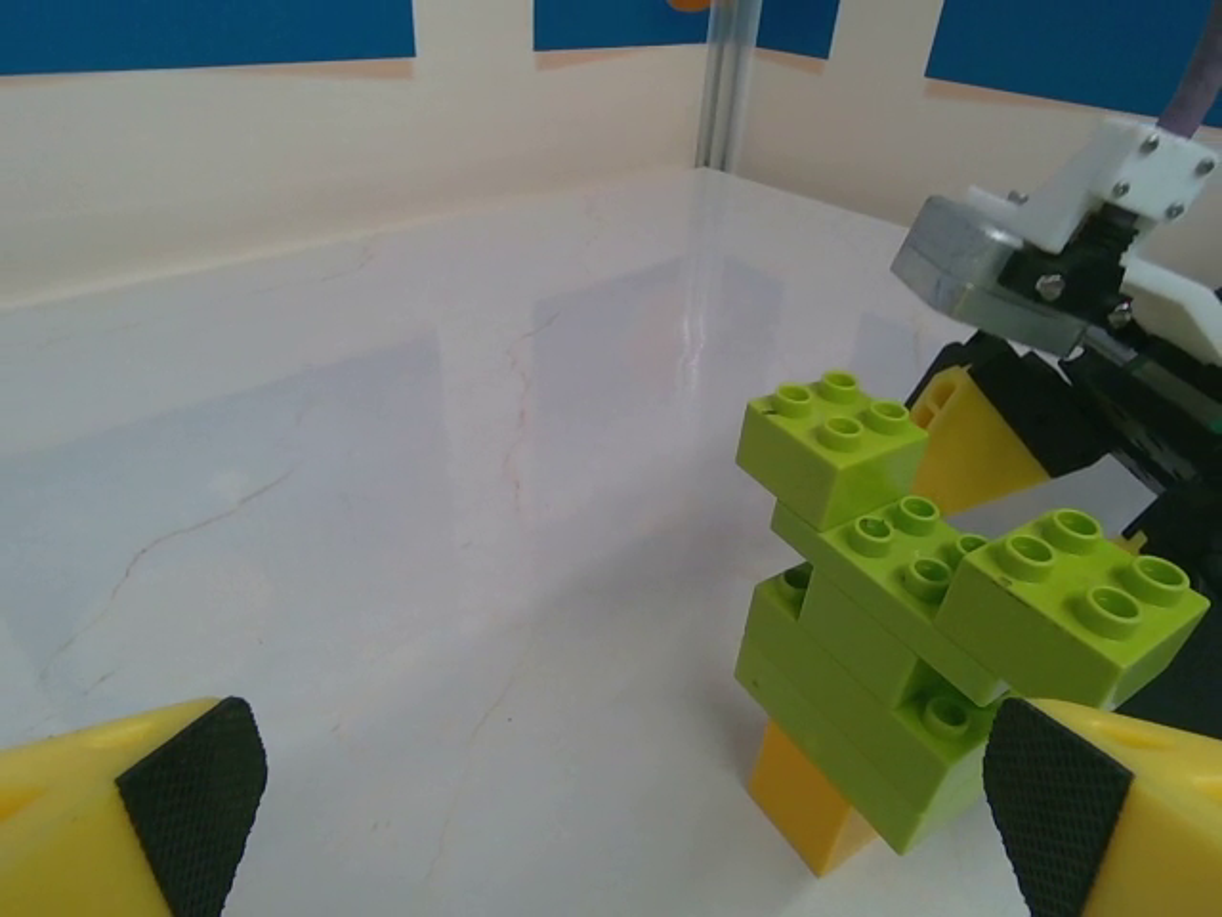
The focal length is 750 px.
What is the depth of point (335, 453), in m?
0.361
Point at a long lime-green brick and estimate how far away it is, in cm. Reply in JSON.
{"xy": [871, 554], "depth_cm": 16.6}
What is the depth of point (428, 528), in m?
0.320
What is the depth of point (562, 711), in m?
0.249
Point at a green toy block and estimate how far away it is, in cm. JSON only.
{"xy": [837, 453], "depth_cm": 16.7}
